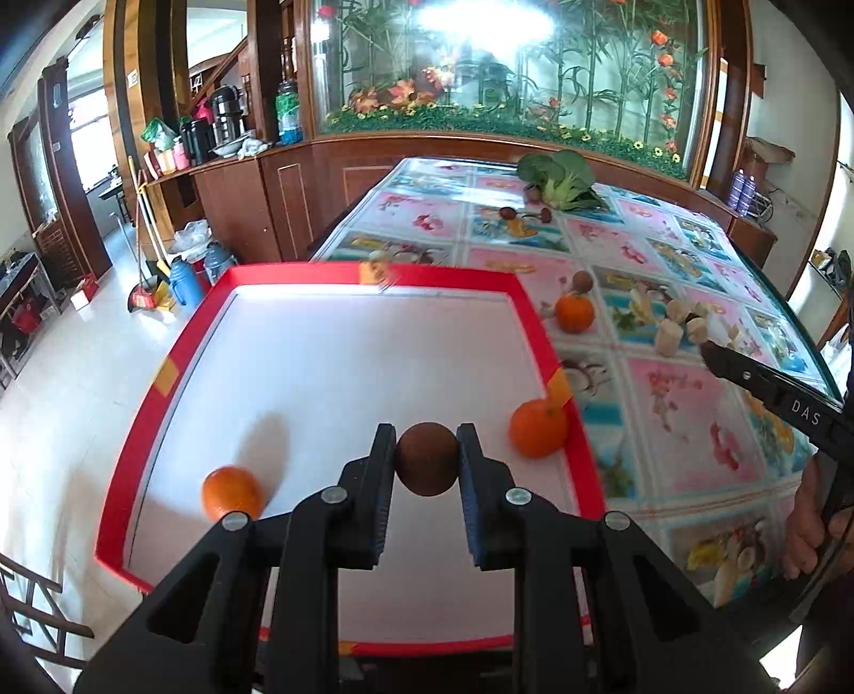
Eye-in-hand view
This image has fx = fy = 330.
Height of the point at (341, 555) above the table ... 0.084 meters
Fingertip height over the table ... 0.047 meters
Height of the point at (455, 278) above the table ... 0.016 meters
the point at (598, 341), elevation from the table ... 0.000 meters
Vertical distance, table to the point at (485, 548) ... 0.089 meters
